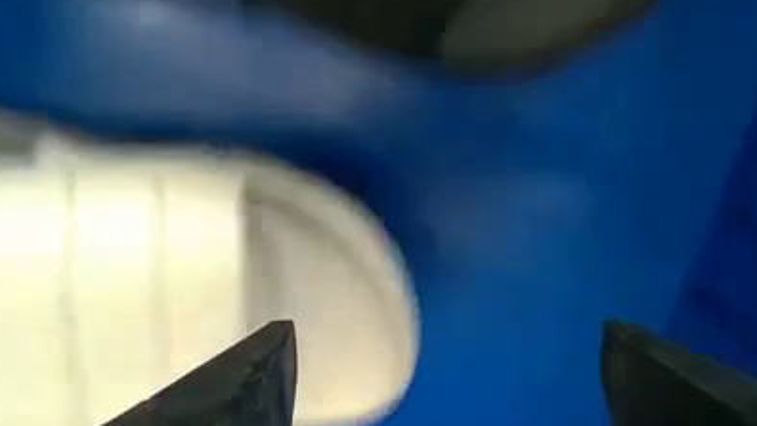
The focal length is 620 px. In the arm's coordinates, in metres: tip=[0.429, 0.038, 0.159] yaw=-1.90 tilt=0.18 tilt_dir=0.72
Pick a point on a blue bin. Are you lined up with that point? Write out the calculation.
Blue bin: pixel (721, 188)
Where the gripper would land: (478, 186)
Gap right in the image ≈ 0.096 m
Gap up in the image ≈ 0.002 m
Image right, in the arm's axes = (cos(yaw), sin(yaw)) = (cos(-1.90), sin(-1.90)) = (-0.323, -0.946)
Image up, in the arm's axes = (-sin(yaw), cos(yaw)) = (0.946, -0.323)
Move = gap right × image right + gap up × image up = 0.096 × (-0.323, -0.946) + 0.002 × (0.946, -0.323) = (-0.029, -0.091) m
Target = tip + move = (0.429, 0.038) + (-0.029, -0.091) = (0.400, -0.053) m
Length of the move = √((-0.029)² + (-0.091)²) = 0.096 m
Lined up (within 0.02 m)? 0.096 ≥ 0.02, so no
